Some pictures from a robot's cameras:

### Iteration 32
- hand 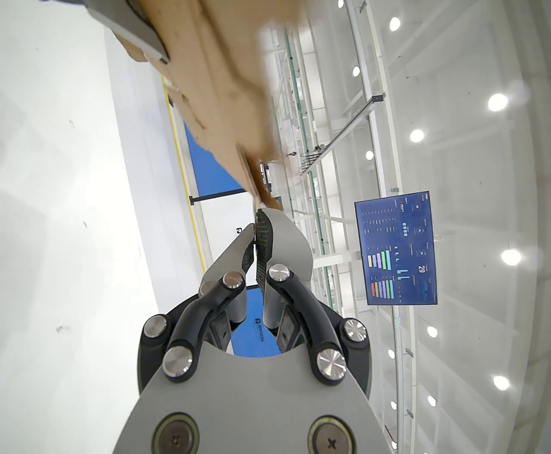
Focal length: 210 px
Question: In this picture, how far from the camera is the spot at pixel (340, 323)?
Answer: Somewhere near 0.07 m.

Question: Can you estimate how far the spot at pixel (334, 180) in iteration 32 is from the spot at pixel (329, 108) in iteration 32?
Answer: Roughly 1.86 m.

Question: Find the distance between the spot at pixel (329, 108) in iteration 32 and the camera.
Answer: It's 5.14 m away.


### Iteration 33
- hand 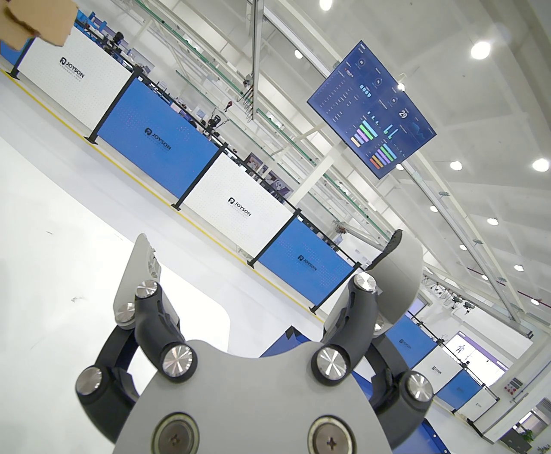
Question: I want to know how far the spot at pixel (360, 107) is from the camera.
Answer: About 2.71 m from the camera.

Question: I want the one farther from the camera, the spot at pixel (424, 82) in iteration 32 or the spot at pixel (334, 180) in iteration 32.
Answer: That would be the spot at pixel (334, 180) in iteration 32.


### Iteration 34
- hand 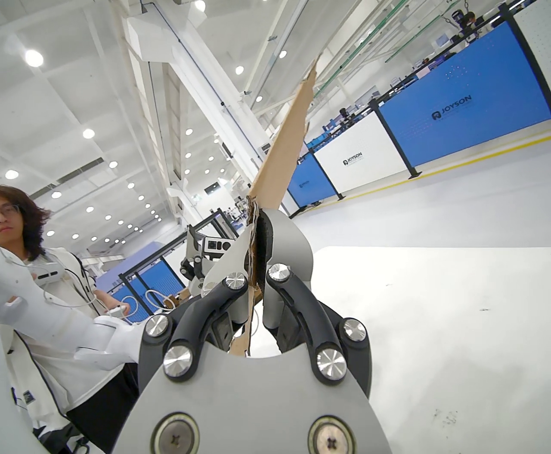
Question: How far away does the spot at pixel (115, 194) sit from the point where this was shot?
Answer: Maybe 5.43 m.

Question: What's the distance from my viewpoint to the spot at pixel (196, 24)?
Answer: Maybe 3.02 m.

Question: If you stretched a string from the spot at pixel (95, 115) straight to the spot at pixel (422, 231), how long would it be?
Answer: Just about 5.04 m.

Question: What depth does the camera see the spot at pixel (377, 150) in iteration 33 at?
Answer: The spot at pixel (377, 150) in iteration 33 sits about 2.98 m away.

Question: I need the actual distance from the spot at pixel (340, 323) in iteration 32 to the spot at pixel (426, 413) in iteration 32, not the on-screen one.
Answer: About 7.07 m, straight-line.

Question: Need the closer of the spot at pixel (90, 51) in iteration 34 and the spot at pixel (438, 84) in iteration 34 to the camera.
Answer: The spot at pixel (438, 84) in iteration 34 is nearer the lens.

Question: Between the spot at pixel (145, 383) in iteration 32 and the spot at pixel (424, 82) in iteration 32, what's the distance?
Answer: roughly 4.84 m

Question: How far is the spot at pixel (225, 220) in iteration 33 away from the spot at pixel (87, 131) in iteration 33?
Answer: Roughly 2.20 m in a straight line.

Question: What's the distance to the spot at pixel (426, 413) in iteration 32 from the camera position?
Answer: It's roughly 4.16 m from the lens.

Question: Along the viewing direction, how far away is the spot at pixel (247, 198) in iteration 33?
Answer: It's about 3.03 m away.

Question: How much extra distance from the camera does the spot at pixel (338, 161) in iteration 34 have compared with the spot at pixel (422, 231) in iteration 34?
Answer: My estimate is 1.87 m.

